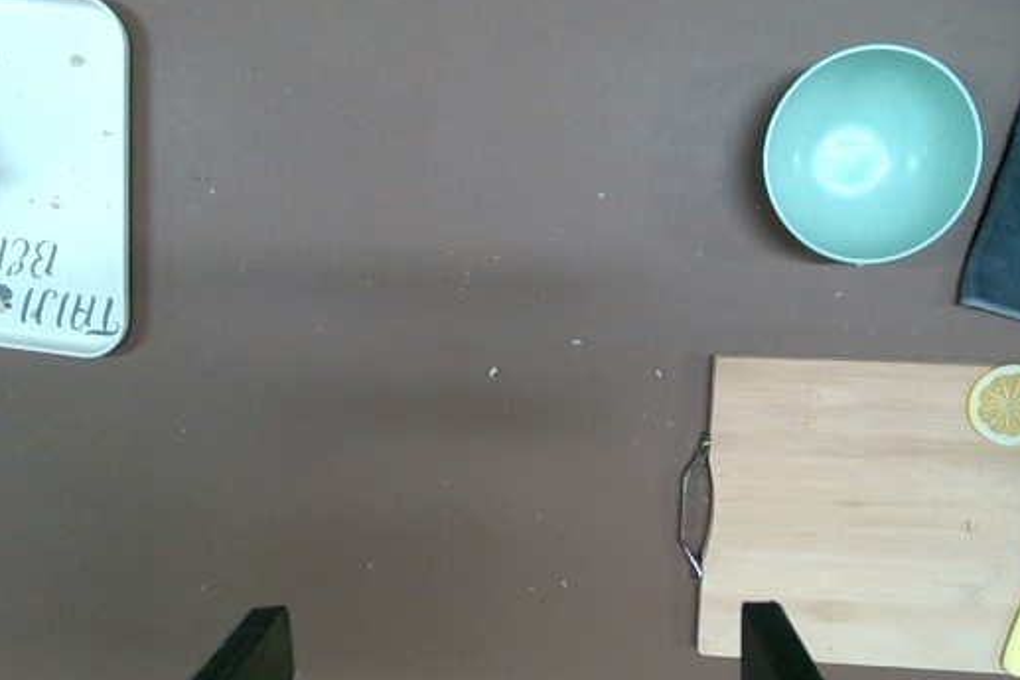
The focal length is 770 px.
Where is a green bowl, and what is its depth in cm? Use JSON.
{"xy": [873, 138], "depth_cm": 50.8}
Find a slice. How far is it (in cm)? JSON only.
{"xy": [1013, 395], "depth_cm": 52.9}
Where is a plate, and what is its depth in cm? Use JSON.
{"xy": [32, 64], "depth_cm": 55.6}
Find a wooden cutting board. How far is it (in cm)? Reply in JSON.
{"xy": [869, 513], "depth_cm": 55.6}
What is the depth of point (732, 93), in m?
0.521
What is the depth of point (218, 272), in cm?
57.6
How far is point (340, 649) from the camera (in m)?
0.626
